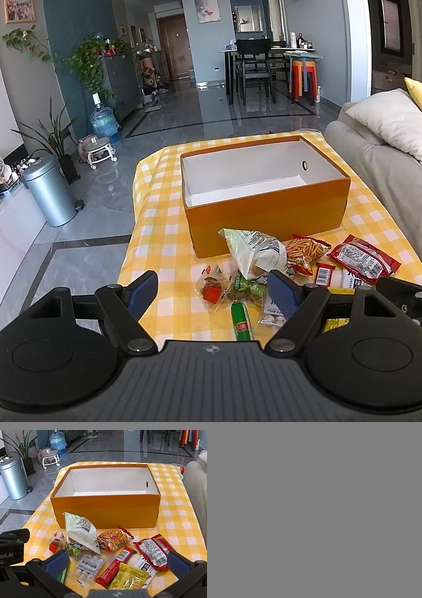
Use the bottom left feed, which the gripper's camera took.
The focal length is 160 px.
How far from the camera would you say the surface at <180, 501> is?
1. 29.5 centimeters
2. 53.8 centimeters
2.
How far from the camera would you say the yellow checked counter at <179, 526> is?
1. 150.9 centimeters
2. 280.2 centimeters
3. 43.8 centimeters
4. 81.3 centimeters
3.
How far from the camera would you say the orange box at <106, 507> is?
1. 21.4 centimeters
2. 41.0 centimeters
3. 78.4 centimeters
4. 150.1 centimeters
2.
